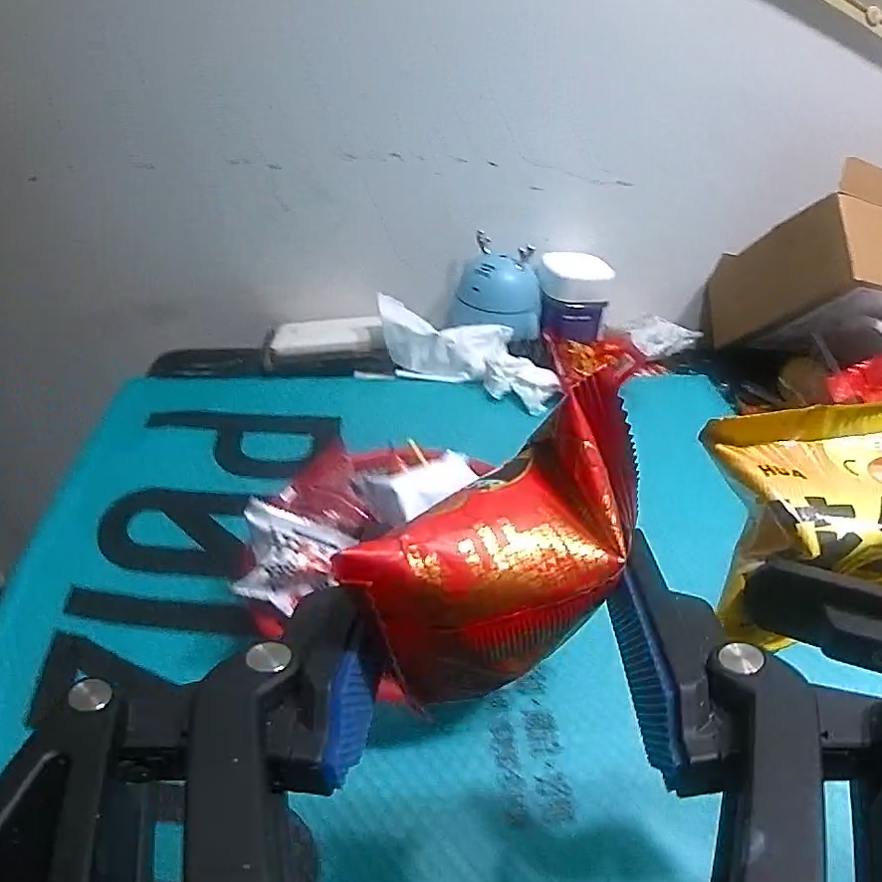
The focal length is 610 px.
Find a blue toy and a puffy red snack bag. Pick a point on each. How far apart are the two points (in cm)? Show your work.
Blue toy: at (498, 289), depth ≈ 56.8 cm
Puffy red snack bag: at (476, 589), depth ≈ 8.6 cm
Difference across the image ≈ 12.0 cm
Depth difference = 56.8 - 8.6 = 48.2 cm
Total distance = √(difference across the image² + depth difference²) = √(12.0² + 48.2²) = 49.7 cm
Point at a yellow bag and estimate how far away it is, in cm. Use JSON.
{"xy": [824, 477], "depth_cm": 13.9}
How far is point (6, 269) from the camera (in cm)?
51.6
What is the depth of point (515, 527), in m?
0.094
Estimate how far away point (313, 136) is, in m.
0.528
